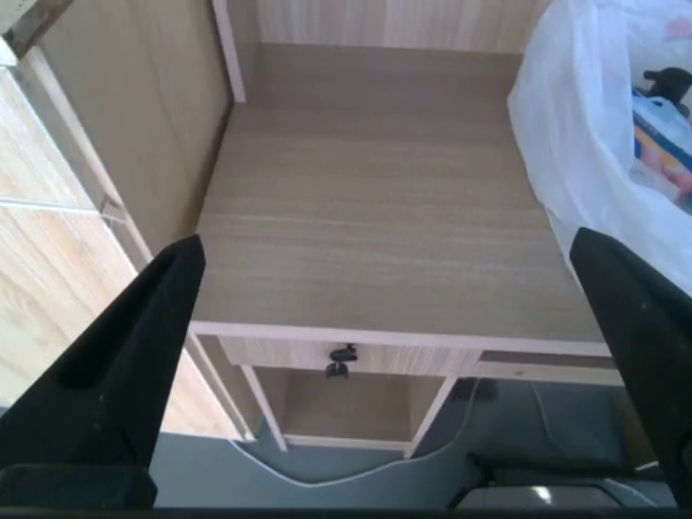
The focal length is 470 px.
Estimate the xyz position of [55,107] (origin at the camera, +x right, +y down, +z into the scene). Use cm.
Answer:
(-19.2, -10.0, 31.3)

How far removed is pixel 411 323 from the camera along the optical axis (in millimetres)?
452

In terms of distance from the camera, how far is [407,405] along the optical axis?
39.09 inches

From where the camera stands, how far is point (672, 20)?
1.723 feet

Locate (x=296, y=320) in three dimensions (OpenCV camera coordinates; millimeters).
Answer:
(-48, 58, 450)

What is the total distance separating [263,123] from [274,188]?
11.2 cm

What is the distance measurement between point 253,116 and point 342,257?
247mm

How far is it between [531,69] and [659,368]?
20.60 inches

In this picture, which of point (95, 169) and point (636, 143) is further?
point (636, 143)

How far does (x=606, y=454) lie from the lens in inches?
41.83

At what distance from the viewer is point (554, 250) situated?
51.1 centimetres

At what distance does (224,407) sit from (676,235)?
0.687m

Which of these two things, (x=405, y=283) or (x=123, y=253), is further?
(x=405, y=283)

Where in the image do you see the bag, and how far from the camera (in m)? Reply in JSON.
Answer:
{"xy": [573, 130], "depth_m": 0.452}

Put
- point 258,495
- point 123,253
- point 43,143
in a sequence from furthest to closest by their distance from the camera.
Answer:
point 258,495, point 123,253, point 43,143

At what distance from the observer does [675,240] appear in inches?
14.69

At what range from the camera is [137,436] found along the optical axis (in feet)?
0.299

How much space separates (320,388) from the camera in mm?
1006
